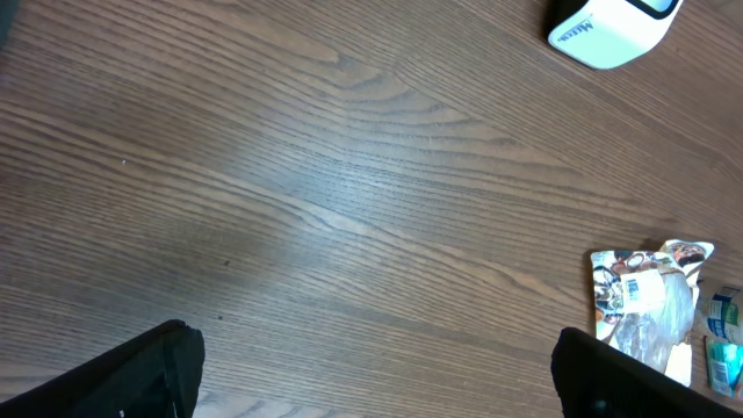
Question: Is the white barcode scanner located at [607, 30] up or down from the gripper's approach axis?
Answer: In the gripper's own frame, pointing straight at the white barcode scanner located at [607, 30] requires the gripper to move up.

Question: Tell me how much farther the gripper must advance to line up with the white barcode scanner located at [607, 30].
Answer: Along where the gripper points, the separation between its tips and the white barcode scanner located at [607, 30] is 11.7 inches.

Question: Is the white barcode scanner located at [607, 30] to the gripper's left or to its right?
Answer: Aligning the TCP with the white barcode scanner located at [607, 30] requires a shift to the right.

